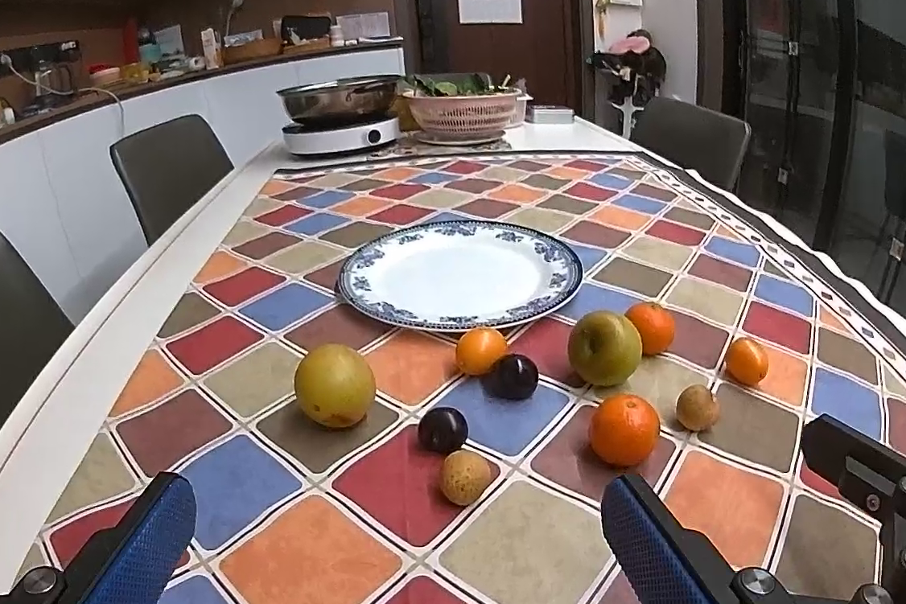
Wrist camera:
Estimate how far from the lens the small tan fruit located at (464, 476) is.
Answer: 23.5 centimetres from the camera.
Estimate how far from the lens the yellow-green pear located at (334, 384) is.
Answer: 27.9 centimetres from the camera.
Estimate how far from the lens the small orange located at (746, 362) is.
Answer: 28.1 centimetres from the camera.
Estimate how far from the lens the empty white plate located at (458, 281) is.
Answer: 44.4 centimetres from the camera.
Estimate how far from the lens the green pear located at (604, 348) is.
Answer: 28.7 centimetres from the camera.
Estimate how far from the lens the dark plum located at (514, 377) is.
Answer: 30.0 centimetres from the camera.
